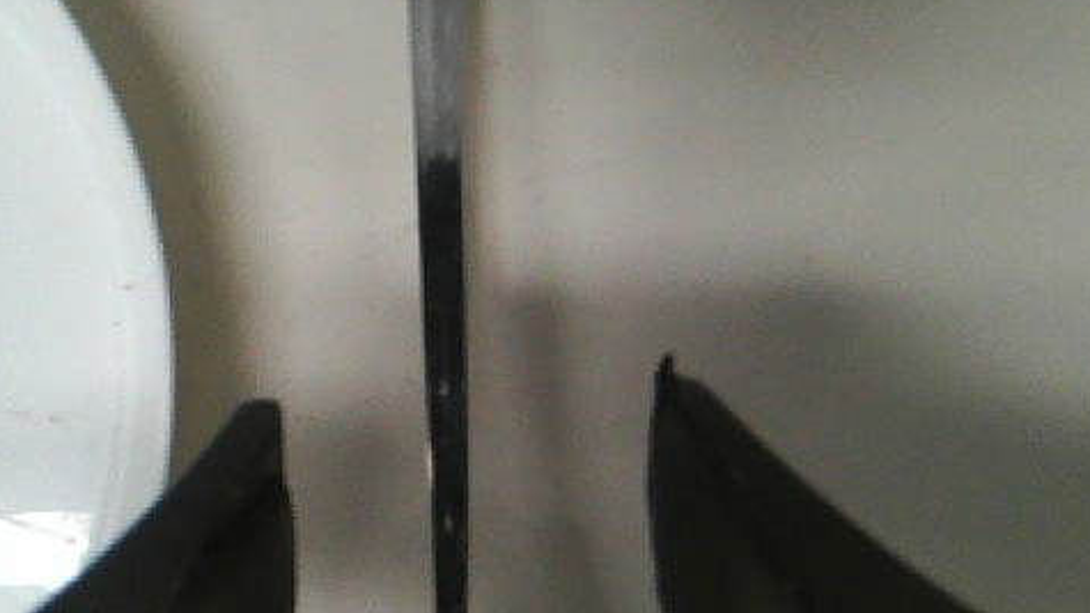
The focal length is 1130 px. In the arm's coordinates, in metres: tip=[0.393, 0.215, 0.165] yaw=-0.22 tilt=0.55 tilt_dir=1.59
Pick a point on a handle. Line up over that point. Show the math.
Handle: at (441, 97)
Spot straight below the gripper: (523, 442)
Offset right in the image ~ -0.010 m
Offset up in the image ~ 0.050 m
Image right, in the arm's axes = (cos(yaw), sin(yaw)) = (cos(-0.22), sin(-0.22)) = (0.976, -0.218)
Image up, in the arm's axes = (-sin(yaw), cos(yaw)) = (0.218, 0.976)
Move = offset right * image right + offset up * image up = -0.010 * (0.976, -0.218) + 0.050 * (0.218, 0.976) = (0.001, 0.051) m
New position = tip + move = (0.393, 0.215) + (0.001, 0.051) = (0.394, 0.266) m
Length of the move = sqrt(0.001**2 + 0.051**2) = 0.051 m
Lined up before the move (within 0.02 m)? 0.051 >= 0.02, so no
